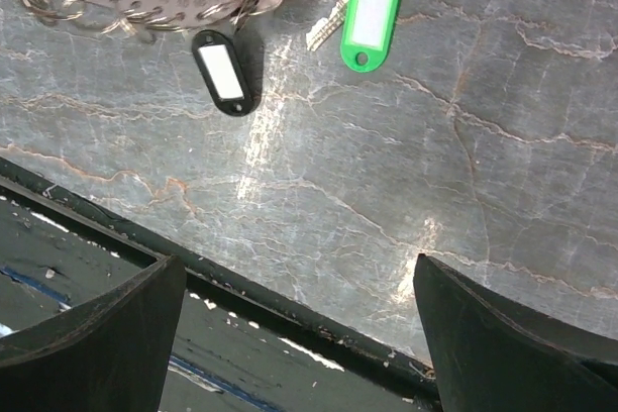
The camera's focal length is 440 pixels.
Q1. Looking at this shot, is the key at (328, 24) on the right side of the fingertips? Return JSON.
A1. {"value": true}

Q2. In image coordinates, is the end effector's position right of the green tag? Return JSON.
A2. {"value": false}

